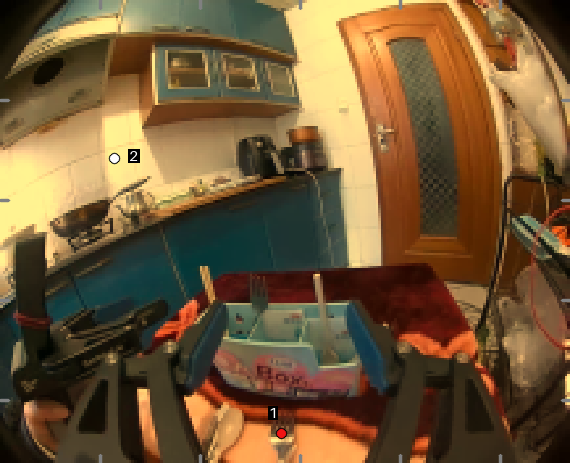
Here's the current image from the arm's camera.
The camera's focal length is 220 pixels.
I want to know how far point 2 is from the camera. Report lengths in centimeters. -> 84.0 cm.
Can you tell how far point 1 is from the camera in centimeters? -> 16.8 cm.
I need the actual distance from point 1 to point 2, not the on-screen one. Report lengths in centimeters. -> 133.3 cm.
